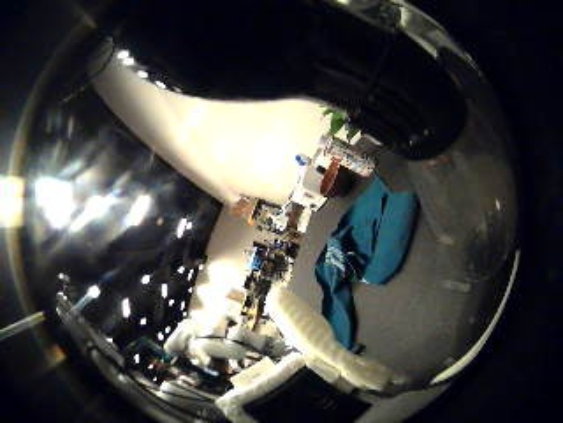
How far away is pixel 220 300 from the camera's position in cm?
489.4

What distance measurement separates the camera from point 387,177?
307mm

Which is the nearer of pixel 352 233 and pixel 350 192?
pixel 352 233

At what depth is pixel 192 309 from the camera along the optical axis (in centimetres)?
465.3

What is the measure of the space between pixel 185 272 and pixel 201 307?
6.465 ft

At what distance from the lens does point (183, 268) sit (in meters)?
4.446

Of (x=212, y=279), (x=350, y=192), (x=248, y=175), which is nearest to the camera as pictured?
(x=350, y=192)

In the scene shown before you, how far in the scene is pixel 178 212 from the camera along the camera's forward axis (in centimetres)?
379.7

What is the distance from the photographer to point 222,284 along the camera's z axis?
5.249 metres

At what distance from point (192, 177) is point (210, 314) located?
5.963 meters

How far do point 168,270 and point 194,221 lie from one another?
215.5 centimetres

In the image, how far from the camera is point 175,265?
3925 mm

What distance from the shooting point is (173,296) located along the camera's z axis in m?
3.773

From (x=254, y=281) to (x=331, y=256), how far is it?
5.869 m

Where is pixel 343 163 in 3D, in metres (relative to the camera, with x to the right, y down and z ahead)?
(0.217, -0.153, 0.409)

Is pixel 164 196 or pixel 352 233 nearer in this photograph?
pixel 352 233

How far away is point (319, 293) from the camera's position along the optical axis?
0.430 m

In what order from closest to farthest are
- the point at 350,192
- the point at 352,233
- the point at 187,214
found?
the point at 352,233 < the point at 350,192 < the point at 187,214

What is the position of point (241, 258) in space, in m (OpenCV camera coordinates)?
(-1.690, 2.237, 5.662)

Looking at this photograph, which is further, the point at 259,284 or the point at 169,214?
the point at 259,284

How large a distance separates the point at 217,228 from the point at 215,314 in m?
4.135

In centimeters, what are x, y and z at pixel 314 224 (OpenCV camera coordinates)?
(22.0, 10.4, 83.1)

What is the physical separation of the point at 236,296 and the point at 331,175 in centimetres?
600.4
